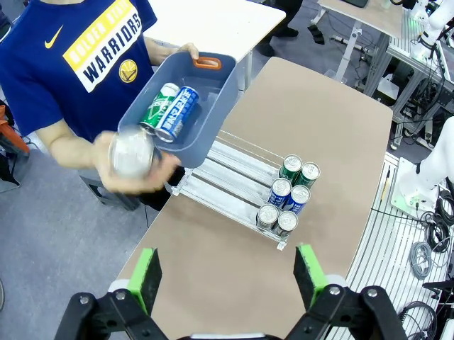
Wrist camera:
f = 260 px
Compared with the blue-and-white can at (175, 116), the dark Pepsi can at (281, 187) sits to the right in the photo.
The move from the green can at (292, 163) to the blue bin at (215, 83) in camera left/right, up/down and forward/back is 20.8 cm to the left, 21.2 cm up and 2.4 cm back.
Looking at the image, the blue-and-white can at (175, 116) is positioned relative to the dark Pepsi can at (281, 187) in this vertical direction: up.
